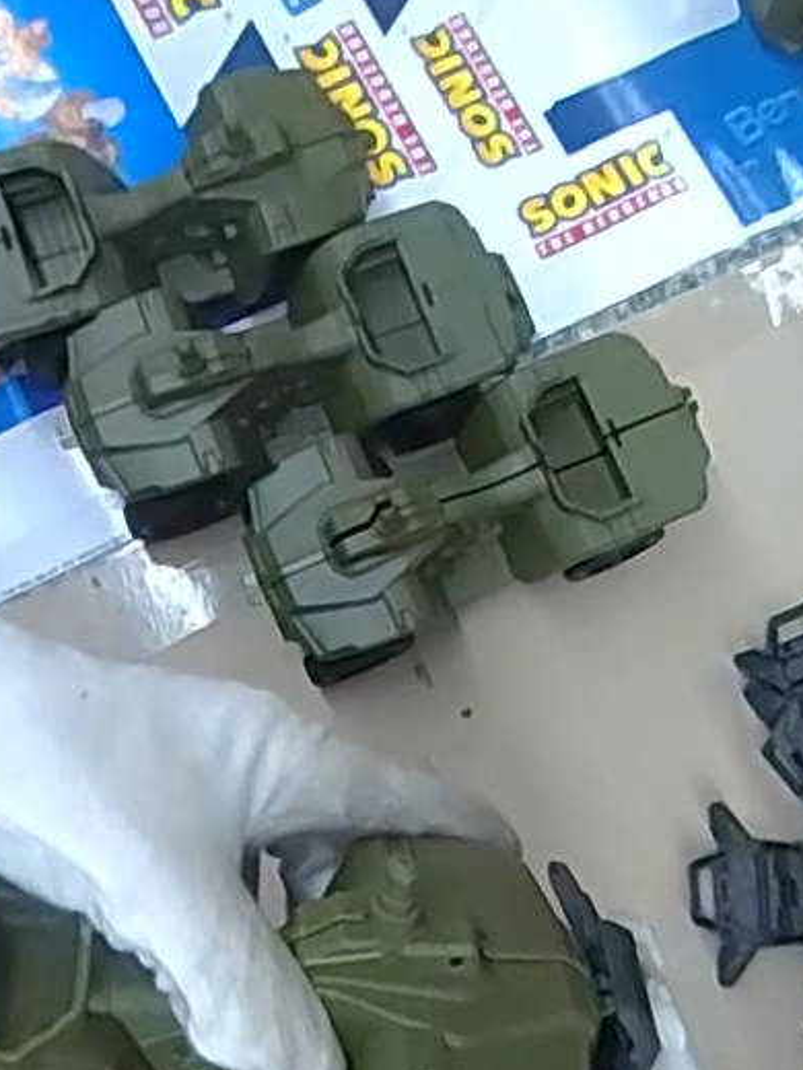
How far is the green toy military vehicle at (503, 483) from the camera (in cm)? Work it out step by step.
Edge pixels: (257, 587), (694, 407)
Real size ≈ 19.0 cm
Size in the image = √((694 - 257)² + (587 - 407)²) = 473 px
Focal length ≈ 1280 px
Depth = focal length · real size / size in the image = 1280 · 19.0 / 473 = 51.4 cm
